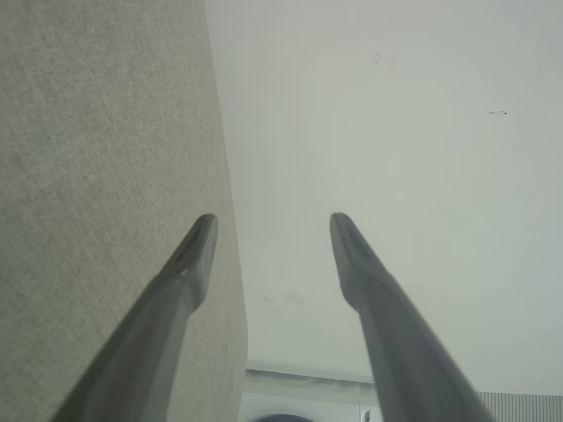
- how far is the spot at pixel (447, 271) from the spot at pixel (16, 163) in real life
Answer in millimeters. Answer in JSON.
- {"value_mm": 913}
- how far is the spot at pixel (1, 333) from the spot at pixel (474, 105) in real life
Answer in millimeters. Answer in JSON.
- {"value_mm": 699}
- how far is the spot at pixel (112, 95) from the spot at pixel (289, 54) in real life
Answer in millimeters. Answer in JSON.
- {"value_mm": 446}
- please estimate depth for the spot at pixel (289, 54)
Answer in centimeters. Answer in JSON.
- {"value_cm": 52.4}
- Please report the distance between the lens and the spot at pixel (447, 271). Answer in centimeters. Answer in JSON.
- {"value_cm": 79.6}
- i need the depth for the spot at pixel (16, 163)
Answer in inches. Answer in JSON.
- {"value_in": 4.4}
